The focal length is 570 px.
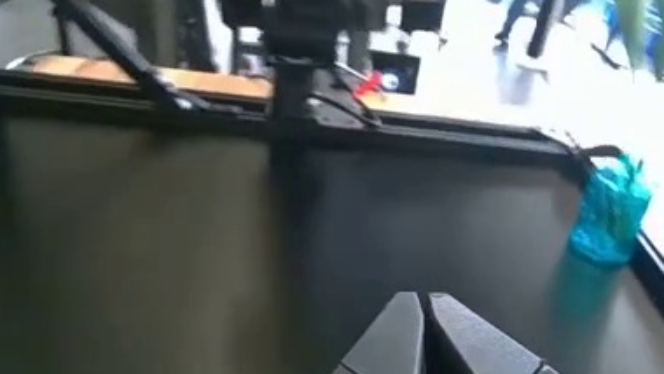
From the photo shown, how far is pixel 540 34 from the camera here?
149.75 inches

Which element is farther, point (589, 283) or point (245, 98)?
point (245, 98)

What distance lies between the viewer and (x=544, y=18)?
12.334ft

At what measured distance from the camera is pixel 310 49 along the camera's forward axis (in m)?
0.64

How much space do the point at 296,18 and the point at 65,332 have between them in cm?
28.3

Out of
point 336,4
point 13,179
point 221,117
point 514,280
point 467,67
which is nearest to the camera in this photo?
point 336,4

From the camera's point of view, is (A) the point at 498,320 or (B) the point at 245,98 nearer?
(A) the point at 498,320

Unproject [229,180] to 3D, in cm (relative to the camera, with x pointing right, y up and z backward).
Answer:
(-10.5, 0.5, -60.3)

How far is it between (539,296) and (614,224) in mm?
116

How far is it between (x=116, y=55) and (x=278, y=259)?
32.9 cm

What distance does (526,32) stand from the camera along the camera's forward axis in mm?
3890

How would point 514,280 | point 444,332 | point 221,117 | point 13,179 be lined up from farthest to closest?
point 221,117, point 13,179, point 514,280, point 444,332

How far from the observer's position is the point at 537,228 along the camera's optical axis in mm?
578

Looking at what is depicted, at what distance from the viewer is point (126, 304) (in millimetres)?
429

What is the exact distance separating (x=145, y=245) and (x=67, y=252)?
0.06 metres

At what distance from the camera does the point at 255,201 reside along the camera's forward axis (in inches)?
22.44

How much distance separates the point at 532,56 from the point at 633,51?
145.44 inches

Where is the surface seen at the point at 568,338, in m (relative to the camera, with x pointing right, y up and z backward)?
(0.191, -0.122, -0.438)

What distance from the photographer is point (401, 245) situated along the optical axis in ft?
1.74

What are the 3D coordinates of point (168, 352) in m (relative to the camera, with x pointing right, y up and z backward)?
(-0.112, -0.114, -0.393)

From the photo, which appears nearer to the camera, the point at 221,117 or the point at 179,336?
the point at 179,336

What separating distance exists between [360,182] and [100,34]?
0.33 metres

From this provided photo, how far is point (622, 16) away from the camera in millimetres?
492
